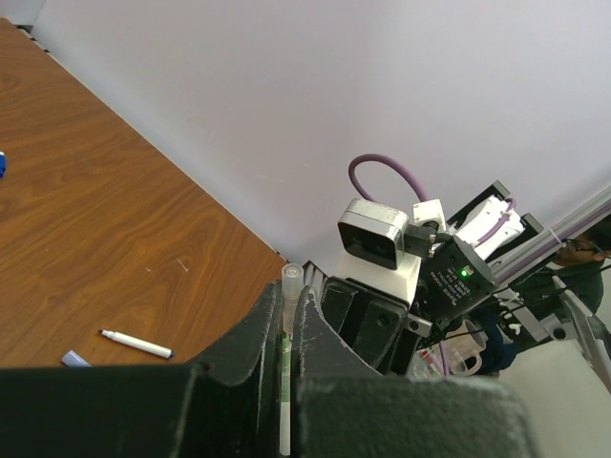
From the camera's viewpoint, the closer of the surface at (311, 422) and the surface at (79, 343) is the surface at (311, 422).
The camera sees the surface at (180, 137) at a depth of seventy-eight centimetres.
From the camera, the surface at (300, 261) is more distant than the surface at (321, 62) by eighteen centimetres.
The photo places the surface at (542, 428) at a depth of two hundred twenty-eight centimetres.
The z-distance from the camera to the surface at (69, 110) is sixty-two centimetres.
